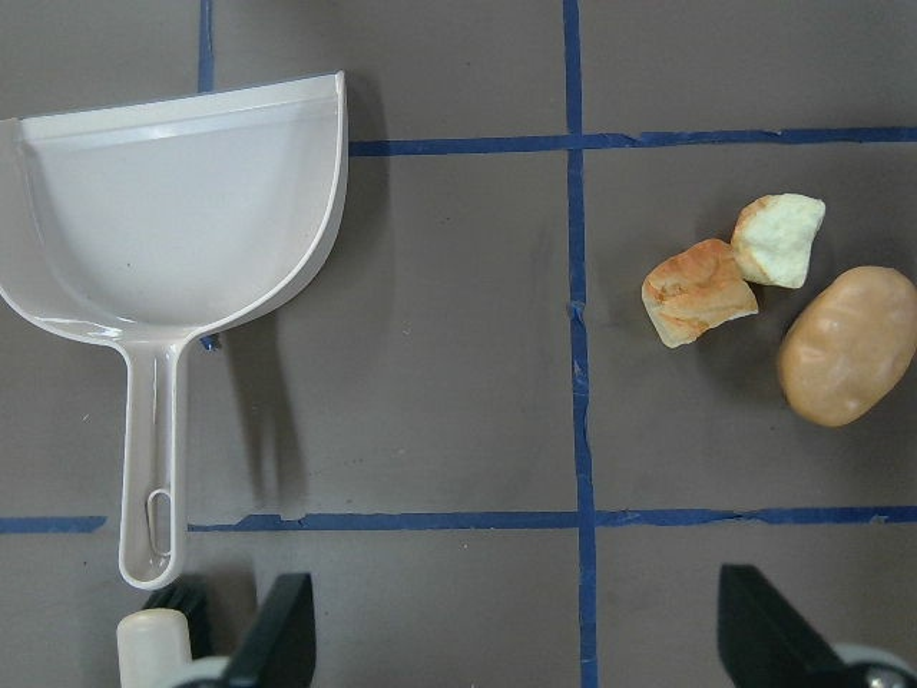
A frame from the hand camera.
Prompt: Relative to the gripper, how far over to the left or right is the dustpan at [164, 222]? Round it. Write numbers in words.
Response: Left by twenty centimetres

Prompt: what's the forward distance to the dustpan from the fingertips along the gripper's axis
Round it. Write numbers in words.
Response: Twenty-eight centimetres

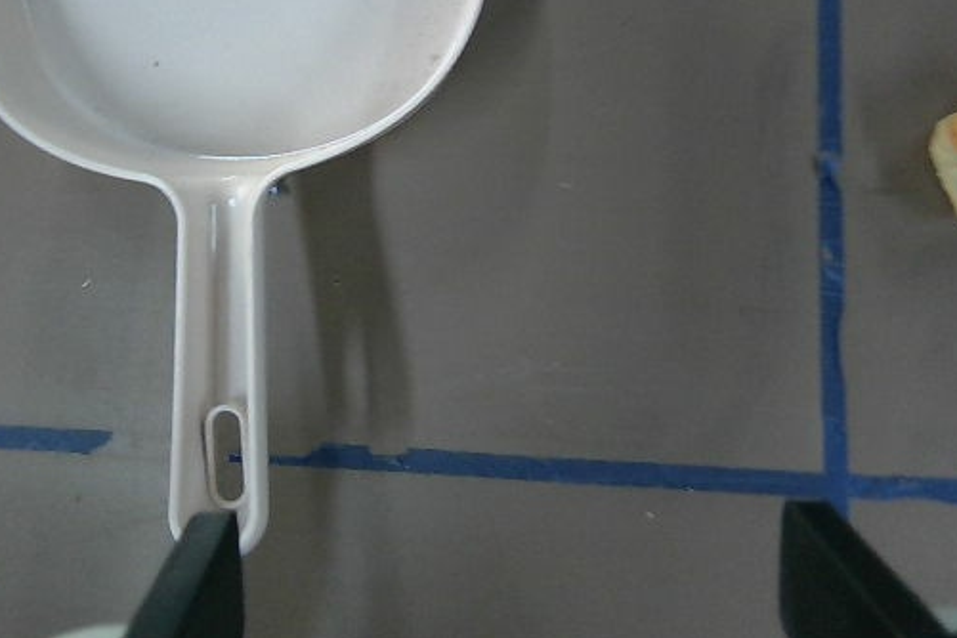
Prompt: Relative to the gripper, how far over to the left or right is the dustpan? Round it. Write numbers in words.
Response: Left by twelve centimetres

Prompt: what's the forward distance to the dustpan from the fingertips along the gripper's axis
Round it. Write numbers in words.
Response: Twenty-four centimetres

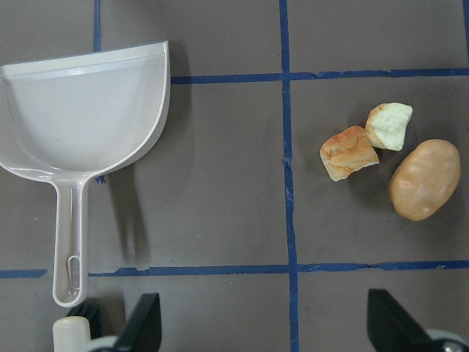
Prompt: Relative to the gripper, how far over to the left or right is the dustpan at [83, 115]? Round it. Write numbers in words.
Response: Left by twenty centimetres

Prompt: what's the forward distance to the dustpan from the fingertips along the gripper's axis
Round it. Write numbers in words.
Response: Twenty-eight centimetres

